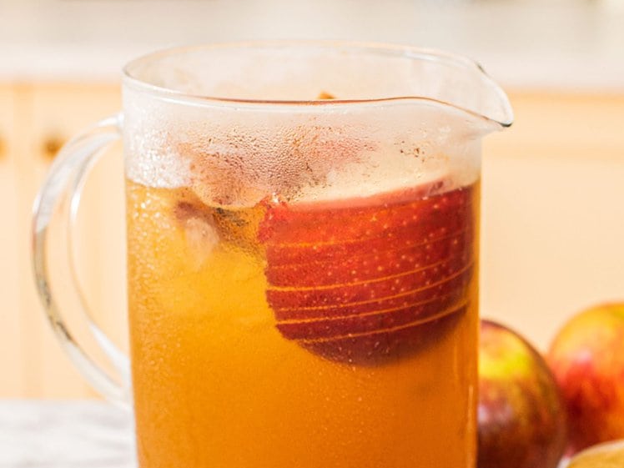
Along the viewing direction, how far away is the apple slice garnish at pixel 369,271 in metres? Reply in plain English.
I'd estimate 0.814 m.
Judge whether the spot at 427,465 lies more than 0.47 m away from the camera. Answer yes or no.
yes
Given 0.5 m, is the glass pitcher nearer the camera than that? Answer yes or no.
no
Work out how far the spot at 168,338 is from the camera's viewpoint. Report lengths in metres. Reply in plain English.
Roughly 0.837 m from the viewpoint.
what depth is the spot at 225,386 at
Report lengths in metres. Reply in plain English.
It's about 0.826 m away.
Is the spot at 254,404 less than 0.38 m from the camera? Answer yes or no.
no
